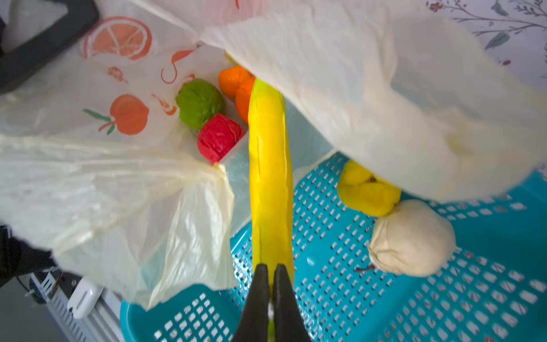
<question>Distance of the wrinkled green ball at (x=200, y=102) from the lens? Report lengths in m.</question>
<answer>0.283 meters.</answer>
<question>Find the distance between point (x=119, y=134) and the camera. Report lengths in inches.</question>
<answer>7.5 inches.</answer>
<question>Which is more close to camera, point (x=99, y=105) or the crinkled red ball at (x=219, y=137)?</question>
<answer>Point (x=99, y=105).</answer>
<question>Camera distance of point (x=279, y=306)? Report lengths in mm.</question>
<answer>66 millimeters.</answer>
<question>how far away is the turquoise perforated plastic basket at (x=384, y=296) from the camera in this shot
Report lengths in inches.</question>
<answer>9.1 inches.</answer>
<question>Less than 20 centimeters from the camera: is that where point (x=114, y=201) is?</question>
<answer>Yes.</answer>
